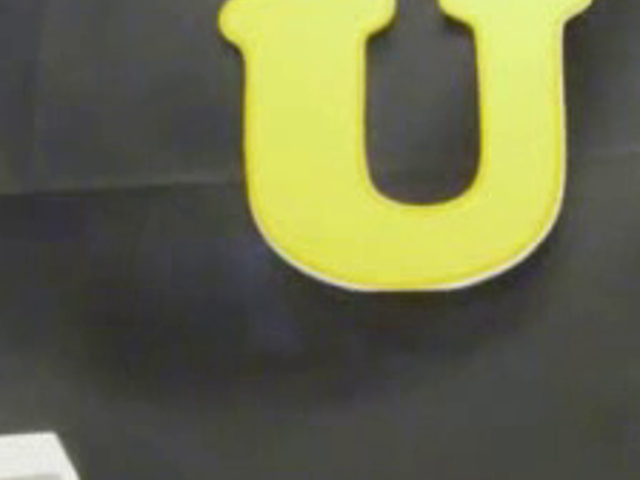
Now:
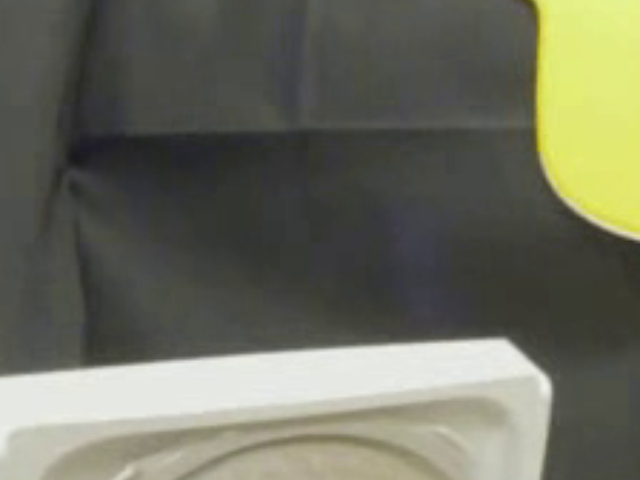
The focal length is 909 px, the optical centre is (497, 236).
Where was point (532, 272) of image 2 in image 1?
[258, 325]
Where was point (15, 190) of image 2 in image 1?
out of view
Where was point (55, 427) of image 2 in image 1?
out of view
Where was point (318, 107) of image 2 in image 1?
[51, 166]
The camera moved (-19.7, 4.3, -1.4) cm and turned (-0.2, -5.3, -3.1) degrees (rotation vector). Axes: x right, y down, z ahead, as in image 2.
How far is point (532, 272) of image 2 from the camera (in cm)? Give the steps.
Same point in image 1: (258, 325)
Lens distortion: too large to triangulate
Depth ≈ 88.9 cm
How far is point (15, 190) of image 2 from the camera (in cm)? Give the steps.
Same point in image 1: out of view, so can't triangulate
Depth ≈ 89.3 cm
